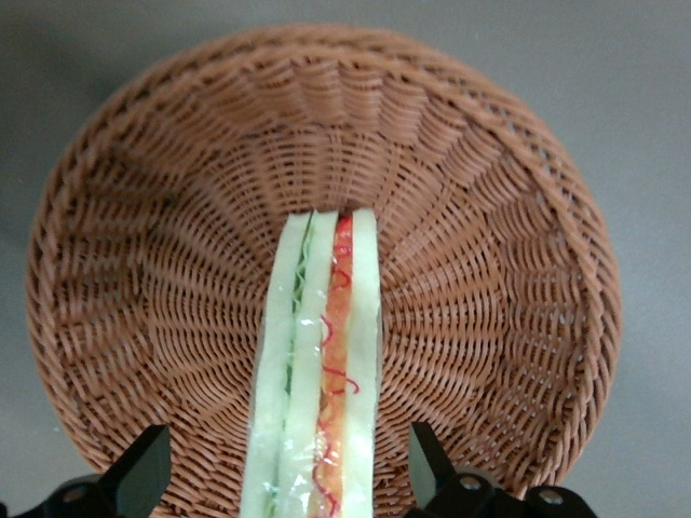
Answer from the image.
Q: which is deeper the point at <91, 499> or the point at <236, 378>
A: The point at <236, 378>.
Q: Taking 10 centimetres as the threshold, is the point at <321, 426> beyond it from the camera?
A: Yes.
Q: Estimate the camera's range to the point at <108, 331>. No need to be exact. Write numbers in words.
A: Twenty-four centimetres.
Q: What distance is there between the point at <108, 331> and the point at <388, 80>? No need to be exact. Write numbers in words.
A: Twenty centimetres.
